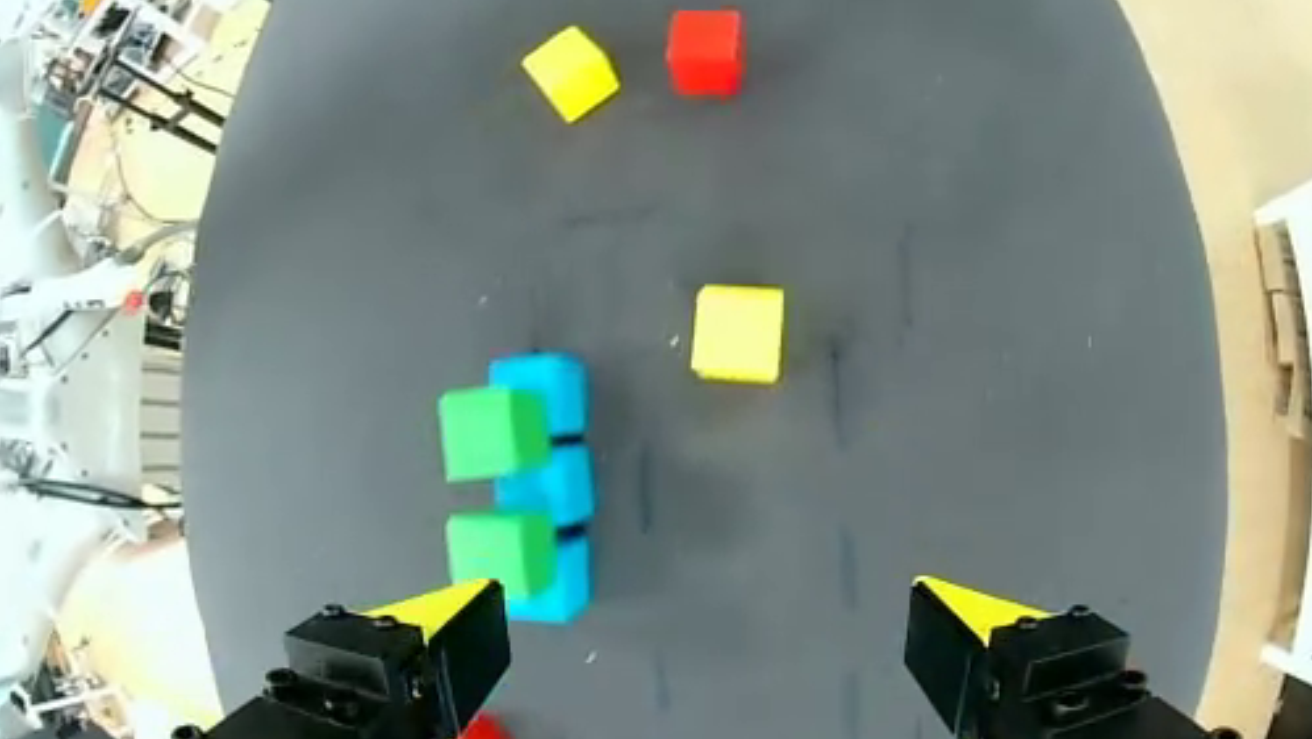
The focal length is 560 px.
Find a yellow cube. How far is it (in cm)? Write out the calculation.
Pixel: (740, 332)
Opposite edges: (736, 381), (741, 284)
Apparent span = sqrt((741 - 736)^2 + (381 - 284)^2) = 97 px
Actual span: about 3.6 cm
Depth = focal length * actual span / apparent span = 560 * 3.6 / 97 = 20.8 cm
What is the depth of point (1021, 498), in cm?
21.6
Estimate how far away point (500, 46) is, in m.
0.255
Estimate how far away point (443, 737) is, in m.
0.072
